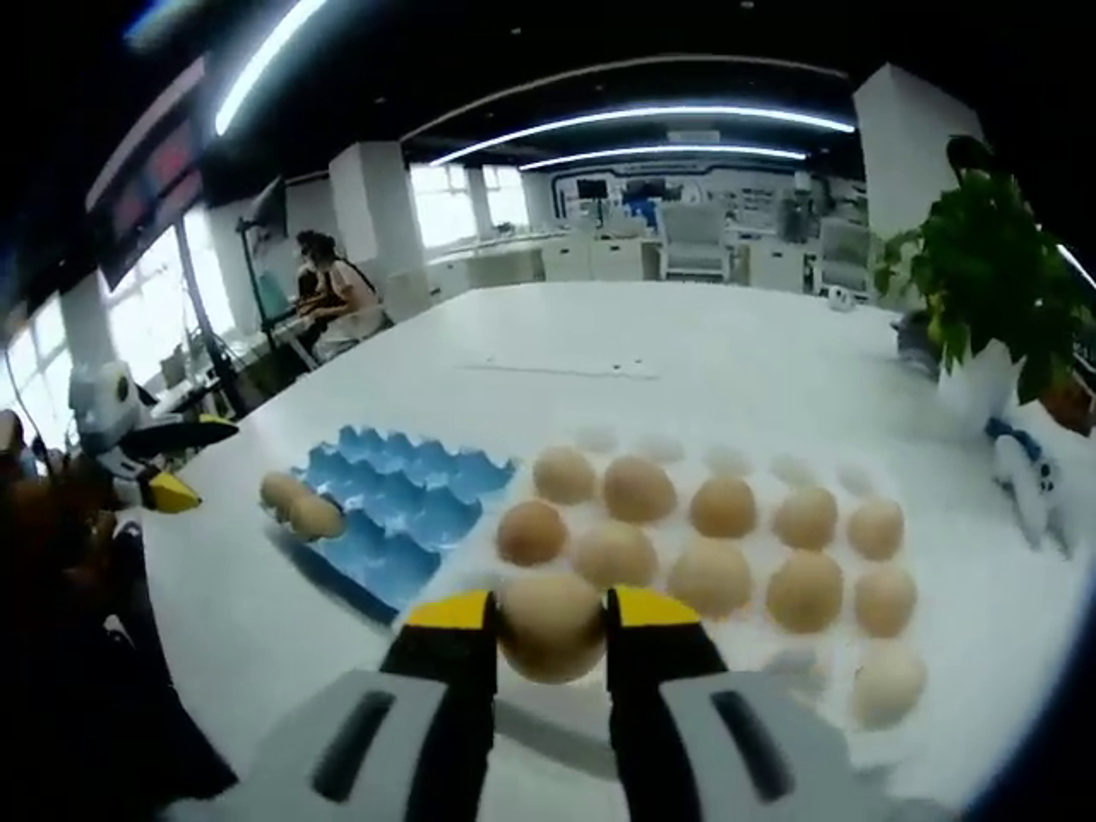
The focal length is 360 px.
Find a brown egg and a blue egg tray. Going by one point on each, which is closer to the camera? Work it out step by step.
Brown egg: at (531, 535), depth ≈ 18.9 cm
Blue egg tray: at (408, 495), depth ≈ 26.1 cm
Comparison: 18.9 < 26.1
Closer to the camera: brown egg
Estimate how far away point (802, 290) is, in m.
1.90
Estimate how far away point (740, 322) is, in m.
0.56
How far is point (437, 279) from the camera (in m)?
3.19
